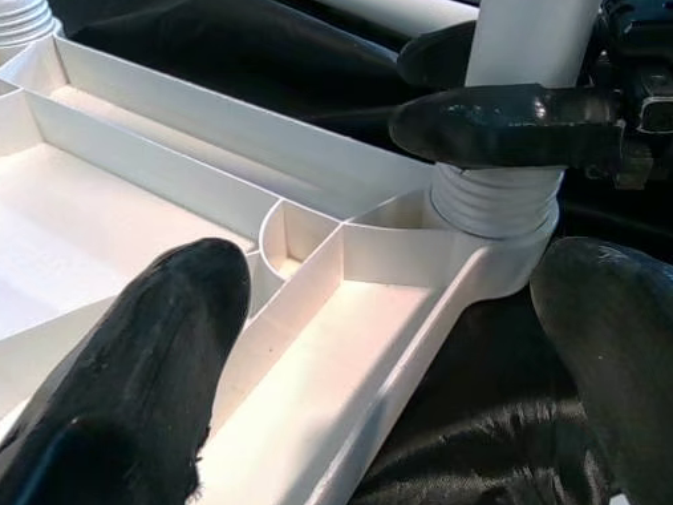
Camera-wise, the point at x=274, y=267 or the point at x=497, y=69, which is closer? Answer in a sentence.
Of the point at x=274, y=267 and the point at x=497, y=69, the camera is closer to the point at x=497, y=69.
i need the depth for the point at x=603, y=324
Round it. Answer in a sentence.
In camera coordinates, the point at x=603, y=324 has a depth of 8 cm.
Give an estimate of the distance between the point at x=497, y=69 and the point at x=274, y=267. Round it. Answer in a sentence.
The point at x=497, y=69 and the point at x=274, y=267 are 12 cm apart.
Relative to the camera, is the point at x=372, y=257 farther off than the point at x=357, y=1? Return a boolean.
False
